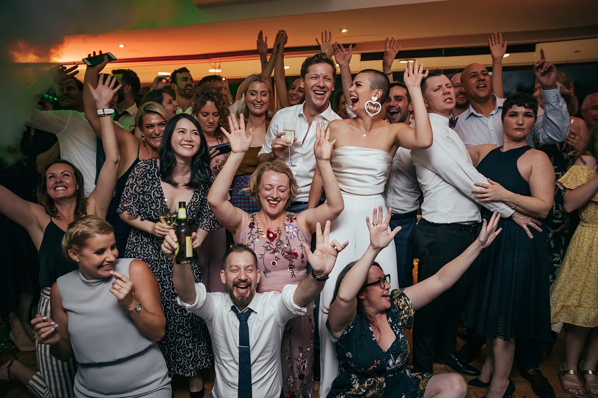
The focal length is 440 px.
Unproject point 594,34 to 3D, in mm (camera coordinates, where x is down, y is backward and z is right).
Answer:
(-1934, -5176, 3469)

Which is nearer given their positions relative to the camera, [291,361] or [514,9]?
[291,361]

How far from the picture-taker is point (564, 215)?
3074 millimetres

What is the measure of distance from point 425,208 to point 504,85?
4.61 meters

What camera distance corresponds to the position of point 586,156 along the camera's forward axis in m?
2.76

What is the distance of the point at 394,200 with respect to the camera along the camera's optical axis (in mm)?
3012

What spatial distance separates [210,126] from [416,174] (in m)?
1.52

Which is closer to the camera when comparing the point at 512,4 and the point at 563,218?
the point at 563,218

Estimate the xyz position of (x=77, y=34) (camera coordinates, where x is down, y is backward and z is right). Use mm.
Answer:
(-1283, -3441, -1727)

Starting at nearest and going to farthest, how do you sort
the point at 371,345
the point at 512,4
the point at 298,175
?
the point at 371,345 < the point at 298,175 < the point at 512,4

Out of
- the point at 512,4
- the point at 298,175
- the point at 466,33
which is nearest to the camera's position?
the point at 298,175

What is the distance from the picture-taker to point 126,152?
284 centimetres

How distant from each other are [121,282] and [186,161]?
33.9 inches

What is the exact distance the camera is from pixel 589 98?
375 centimetres

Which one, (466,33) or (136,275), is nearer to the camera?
(136,275)

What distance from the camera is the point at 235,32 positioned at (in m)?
5.30

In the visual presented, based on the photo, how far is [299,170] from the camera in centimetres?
289

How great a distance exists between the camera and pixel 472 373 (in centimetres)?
289

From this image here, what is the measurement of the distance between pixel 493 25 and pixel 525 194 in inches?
126

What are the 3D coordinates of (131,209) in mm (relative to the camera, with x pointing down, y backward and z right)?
(58, -2439, -926)

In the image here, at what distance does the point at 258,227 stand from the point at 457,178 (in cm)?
120

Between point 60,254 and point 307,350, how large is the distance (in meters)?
1.47

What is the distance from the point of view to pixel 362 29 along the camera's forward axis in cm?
508
